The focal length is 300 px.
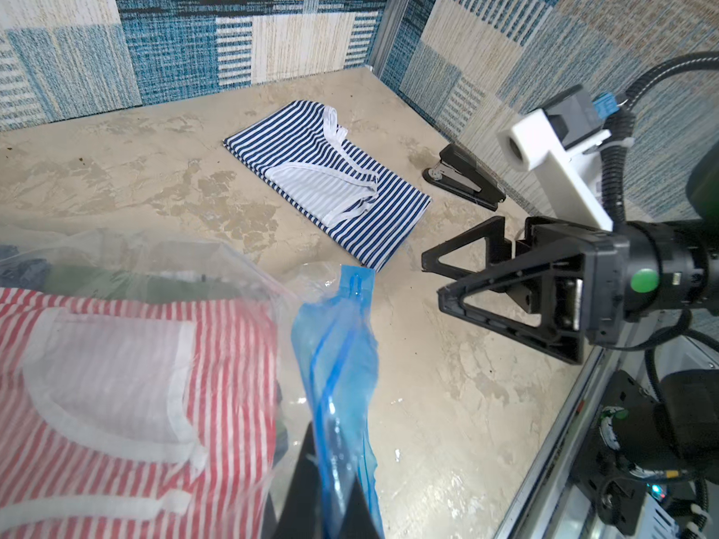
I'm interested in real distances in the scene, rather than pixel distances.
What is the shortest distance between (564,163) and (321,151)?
1.271ft

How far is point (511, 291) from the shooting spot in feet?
0.750

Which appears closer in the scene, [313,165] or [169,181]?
[169,181]

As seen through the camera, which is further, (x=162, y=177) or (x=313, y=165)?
(x=313, y=165)

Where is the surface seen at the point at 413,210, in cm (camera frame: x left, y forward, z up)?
(-8.6, 51.0, 9.2)

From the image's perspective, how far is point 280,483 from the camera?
0.245 m

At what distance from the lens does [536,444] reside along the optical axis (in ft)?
1.261

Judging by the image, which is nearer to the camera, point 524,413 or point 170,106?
point 524,413

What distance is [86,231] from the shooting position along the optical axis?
31.3 cm

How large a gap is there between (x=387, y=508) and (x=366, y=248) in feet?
0.920

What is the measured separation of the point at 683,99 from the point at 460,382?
19.32 inches

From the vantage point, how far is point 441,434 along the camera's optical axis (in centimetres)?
34.9

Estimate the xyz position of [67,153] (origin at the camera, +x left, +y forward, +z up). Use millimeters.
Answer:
(388, 354, 144)

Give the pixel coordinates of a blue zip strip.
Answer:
(342, 336)

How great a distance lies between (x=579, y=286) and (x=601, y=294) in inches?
0.45

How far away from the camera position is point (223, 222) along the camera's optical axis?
38.5 centimetres

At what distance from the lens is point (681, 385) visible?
360 mm

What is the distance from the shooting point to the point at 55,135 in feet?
1.181
